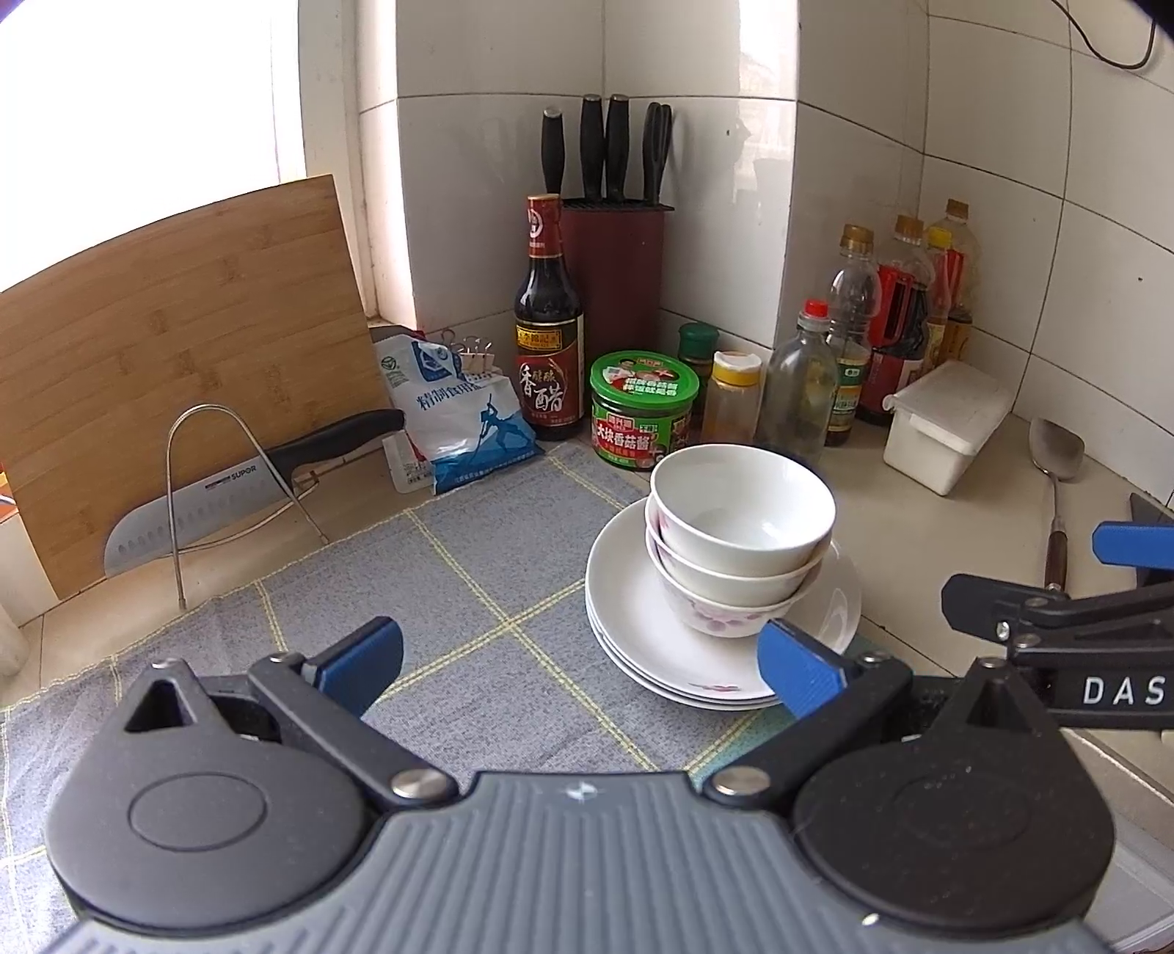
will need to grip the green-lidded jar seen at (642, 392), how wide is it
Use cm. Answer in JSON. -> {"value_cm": 9.3}
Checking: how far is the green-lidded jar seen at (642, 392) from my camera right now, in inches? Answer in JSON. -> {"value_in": 19.0}
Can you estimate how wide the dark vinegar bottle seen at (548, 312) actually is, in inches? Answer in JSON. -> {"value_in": 2.4}
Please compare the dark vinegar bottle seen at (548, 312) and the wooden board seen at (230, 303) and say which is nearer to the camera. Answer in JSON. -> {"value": "wooden board"}
